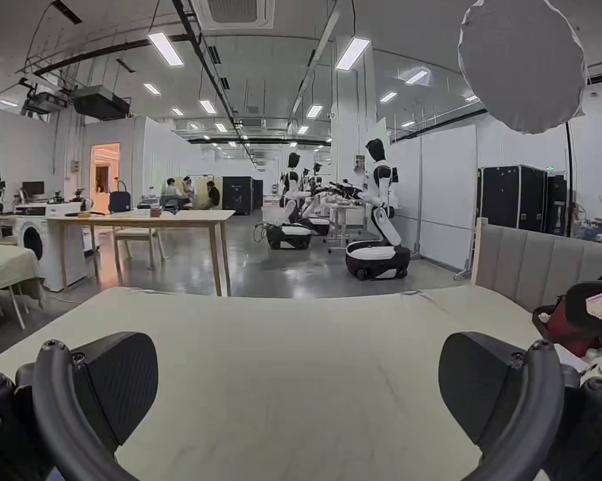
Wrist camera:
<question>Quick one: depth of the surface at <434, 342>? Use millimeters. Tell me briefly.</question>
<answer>Looks like 749 mm.</answer>
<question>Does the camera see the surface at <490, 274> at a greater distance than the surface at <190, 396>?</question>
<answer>yes</answer>
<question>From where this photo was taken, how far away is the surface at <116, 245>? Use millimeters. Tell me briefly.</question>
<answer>2589 mm from the camera.</answer>
